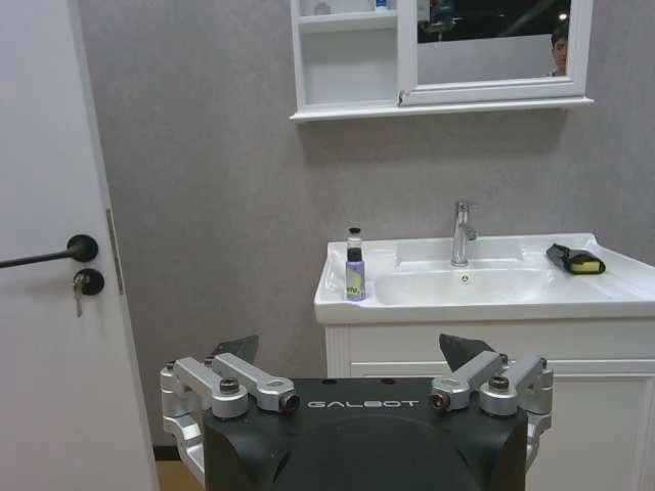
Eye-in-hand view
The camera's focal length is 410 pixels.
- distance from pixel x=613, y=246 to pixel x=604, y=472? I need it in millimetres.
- Straight line: 662 millimetres.
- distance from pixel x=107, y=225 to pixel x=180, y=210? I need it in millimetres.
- Straight line: 563 millimetres.
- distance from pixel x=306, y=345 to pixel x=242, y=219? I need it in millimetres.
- Straight line: 474 millimetres.
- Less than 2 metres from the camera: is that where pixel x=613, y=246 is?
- yes
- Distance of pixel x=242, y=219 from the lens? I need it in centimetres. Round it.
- 128 centimetres.
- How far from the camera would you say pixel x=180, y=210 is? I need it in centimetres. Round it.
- About 129 centimetres from the camera.
